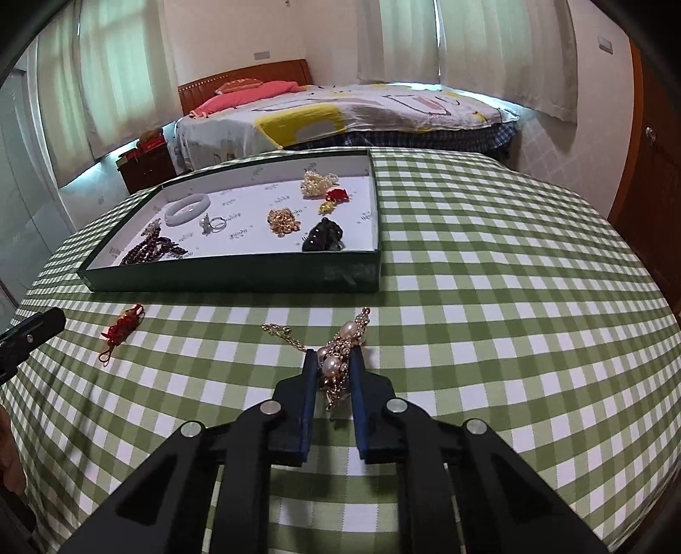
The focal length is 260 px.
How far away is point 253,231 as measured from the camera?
0.800ft

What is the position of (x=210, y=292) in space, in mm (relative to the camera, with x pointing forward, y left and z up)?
(191, 96, 0)

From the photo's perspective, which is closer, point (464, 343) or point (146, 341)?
point (464, 343)

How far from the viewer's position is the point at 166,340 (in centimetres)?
16.2

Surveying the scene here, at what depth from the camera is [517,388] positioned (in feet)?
0.369

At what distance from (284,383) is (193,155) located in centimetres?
164.6

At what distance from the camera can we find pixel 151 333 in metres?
0.168

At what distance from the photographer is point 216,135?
685 millimetres

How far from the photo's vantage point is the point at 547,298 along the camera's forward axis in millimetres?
151

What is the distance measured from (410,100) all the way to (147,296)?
1.038 meters

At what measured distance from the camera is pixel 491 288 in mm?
165

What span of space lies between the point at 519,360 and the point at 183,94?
272.7 cm

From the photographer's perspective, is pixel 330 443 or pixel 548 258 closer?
pixel 330 443

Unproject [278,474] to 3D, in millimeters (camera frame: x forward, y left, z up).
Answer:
(100, 25, -86)

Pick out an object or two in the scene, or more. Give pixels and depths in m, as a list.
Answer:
- gold coin (121, 328): 0.162 m
- dark green tray (238, 274): 0.171 m

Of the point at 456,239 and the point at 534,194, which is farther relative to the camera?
the point at 534,194

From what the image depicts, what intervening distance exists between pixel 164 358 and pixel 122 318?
62 mm

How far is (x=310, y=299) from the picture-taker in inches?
6.95
